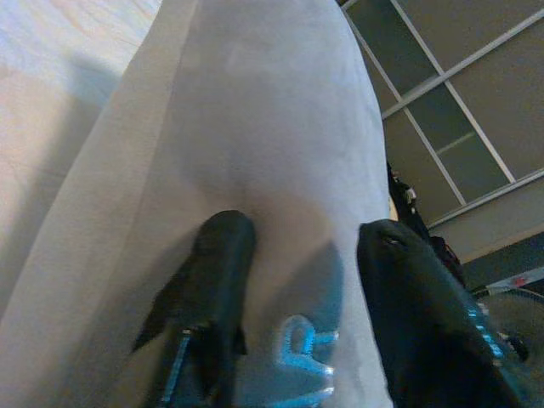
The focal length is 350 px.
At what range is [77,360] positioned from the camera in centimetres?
8.6

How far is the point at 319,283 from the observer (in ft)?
0.327

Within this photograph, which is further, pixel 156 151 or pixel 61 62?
pixel 61 62

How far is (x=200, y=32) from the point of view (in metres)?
0.149

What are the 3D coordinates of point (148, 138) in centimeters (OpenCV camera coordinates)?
(-4.7, -2.5, 12.8)

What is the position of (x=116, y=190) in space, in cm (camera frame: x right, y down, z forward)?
(-5.3, -0.5, 11.6)

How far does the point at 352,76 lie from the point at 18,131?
0.203m

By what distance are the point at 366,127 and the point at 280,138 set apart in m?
0.054

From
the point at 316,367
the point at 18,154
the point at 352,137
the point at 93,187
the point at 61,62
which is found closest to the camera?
the point at 316,367

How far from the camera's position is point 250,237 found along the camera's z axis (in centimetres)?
8.9

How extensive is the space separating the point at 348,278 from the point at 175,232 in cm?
5.4

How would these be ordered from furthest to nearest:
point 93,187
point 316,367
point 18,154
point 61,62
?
point 61,62, point 18,154, point 93,187, point 316,367

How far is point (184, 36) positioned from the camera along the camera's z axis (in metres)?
0.149

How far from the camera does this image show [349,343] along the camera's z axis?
9.4cm

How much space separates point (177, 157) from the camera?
0.123 meters

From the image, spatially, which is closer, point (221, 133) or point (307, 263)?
point (307, 263)

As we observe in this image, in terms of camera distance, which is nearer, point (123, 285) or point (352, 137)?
point (123, 285)

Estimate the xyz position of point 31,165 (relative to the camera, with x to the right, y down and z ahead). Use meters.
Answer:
(-0.148, -0.024, 0.210)

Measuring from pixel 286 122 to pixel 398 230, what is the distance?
6.4 centimetres

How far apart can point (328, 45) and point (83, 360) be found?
0.152 meters

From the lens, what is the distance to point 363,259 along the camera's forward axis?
8.7 centimetres

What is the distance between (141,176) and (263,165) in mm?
42

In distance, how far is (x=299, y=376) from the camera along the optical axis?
0.084 meters
